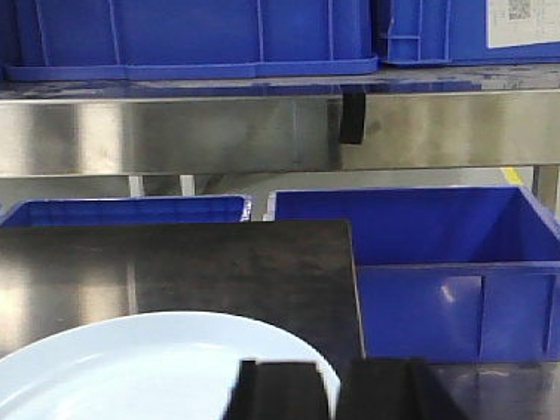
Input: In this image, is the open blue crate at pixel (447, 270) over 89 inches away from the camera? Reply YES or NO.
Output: NO.
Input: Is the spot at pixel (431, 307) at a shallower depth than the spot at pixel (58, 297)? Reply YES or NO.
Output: NO.
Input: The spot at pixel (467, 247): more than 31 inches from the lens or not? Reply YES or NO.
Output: YES.
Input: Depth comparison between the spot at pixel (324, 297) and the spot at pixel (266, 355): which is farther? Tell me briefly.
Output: The spot at pixel (324, 297) is further.
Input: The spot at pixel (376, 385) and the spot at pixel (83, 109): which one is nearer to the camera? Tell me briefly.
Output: The spot at pixel (376, 385), I think.
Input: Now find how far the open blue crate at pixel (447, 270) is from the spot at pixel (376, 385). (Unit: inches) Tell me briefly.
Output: Looks like 36.8 inches.
